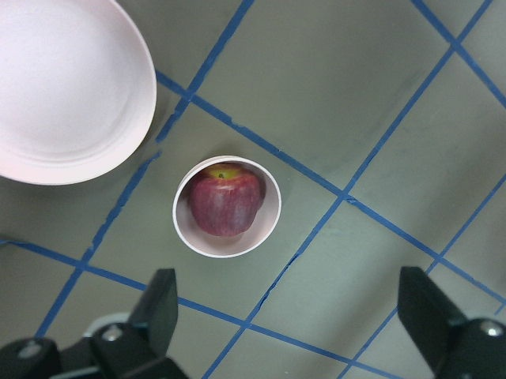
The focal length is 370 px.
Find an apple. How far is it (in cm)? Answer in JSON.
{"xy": [225, 189], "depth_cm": 37.9}
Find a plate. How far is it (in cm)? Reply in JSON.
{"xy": [77, 79], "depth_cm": 35.3}
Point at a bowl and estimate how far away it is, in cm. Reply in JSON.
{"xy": [213, 246], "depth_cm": 42.6}
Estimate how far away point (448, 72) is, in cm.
47.0
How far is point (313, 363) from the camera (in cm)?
61.5
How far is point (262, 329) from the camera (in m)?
0.55
